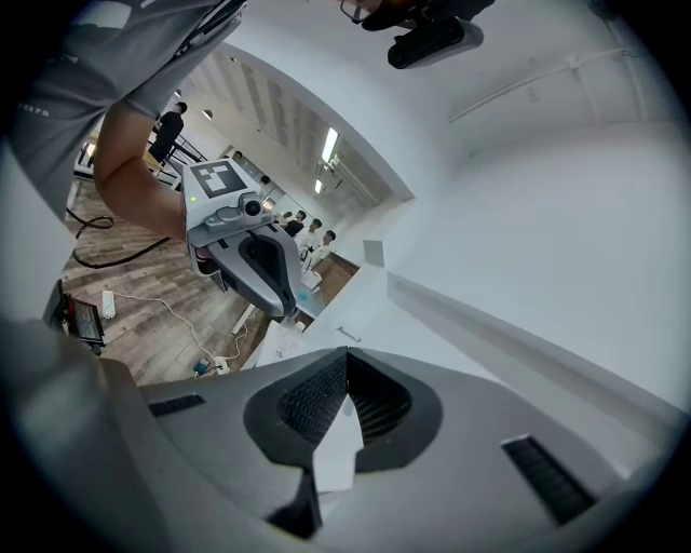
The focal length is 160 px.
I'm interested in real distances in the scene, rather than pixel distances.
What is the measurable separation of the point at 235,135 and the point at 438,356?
7593 millimetres

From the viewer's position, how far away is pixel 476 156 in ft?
3.90

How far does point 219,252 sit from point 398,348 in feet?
3.04

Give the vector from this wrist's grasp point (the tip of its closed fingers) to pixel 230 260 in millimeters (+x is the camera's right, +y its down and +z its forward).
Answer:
(-109, -64, 34)

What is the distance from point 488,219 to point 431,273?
0.44m

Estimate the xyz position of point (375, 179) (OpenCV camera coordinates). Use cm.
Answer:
(52.8, -177.3, 288.0)

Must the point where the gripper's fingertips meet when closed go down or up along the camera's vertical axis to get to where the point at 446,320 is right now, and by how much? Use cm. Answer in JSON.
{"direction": "down", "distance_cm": 19.0}

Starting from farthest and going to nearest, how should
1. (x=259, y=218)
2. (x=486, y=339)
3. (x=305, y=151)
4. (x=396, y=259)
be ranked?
(x=305, y=151)
(x=396, y=259)
(x=486, y=339)
(x=259, y=218)

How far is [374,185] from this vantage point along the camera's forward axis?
2.91 meters

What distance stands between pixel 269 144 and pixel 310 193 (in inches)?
93.45

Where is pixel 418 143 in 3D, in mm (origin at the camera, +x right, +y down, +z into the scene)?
(605, -1105, 1121)

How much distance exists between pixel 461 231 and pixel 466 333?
0.56m

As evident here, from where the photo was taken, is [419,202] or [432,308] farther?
[419,202]

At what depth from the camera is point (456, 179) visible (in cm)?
124.0

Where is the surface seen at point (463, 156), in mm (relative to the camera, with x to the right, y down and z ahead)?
(1209, -1209, 1274)

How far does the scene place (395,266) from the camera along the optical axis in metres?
1.14

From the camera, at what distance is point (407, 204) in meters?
1.26

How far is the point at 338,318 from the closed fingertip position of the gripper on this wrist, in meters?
1.13

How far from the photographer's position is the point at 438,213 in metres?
1.13

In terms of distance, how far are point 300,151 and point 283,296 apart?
5.98 metres

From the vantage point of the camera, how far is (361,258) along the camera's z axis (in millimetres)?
1846

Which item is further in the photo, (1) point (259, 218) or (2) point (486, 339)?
(2) point (486, 339)

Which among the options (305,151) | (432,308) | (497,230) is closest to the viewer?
(497,230)

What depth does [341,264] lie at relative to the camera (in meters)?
2.72

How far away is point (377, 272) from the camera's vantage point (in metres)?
1.21

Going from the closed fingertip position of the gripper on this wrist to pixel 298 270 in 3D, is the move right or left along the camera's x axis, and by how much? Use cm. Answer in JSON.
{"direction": "left", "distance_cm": 4.5}

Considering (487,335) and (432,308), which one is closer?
(487,335)
